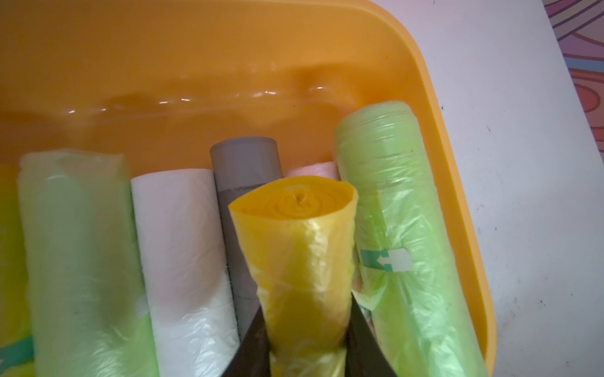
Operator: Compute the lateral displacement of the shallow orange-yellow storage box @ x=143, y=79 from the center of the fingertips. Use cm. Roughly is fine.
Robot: Seen from the wrist camera, the shallow orange-yellow storage box @ x=143, y=79 is offset from the fingertips by 10cm left.
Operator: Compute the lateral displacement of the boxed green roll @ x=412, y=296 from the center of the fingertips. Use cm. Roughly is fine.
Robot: Seen from the wrist camera, the boxed green roll @ x=412, y=296 is offset from the fingertips by 5cm right.
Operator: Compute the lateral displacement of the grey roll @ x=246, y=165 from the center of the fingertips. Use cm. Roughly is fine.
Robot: Seen from the wrist camera, the grey roll @ x=246, y=165 is offset from the fingertips by 3cm left.
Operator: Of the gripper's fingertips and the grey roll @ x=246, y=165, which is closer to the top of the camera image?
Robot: The grey roll @ x=246, y=165 is nearer the top of the camera image than the gripper's fingertips.
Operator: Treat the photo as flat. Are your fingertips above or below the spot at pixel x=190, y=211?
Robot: In the photo, the fingertips are below the spot at pixel x=190, y=211.
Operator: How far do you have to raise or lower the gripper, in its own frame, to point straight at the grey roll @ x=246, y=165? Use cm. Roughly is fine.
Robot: The up/down move of the end effector in its own frame that lines it up with the grey roll @ x=246, y=165 is 4cm up.
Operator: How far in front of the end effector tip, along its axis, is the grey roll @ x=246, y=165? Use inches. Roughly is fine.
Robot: Counting only the direction the gripper points, the grey roll @ x=246, y=165 is ahead of the jaw tips by 2in.
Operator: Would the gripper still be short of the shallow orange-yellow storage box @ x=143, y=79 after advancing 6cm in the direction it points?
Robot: Yep
